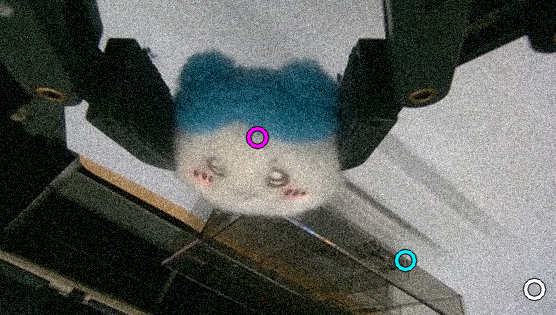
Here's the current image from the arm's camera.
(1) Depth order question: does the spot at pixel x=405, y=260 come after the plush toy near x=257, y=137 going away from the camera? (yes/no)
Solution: Yes
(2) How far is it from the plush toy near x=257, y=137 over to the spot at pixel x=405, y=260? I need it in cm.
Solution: 22.0
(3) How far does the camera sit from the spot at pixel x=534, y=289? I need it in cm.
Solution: 33.0
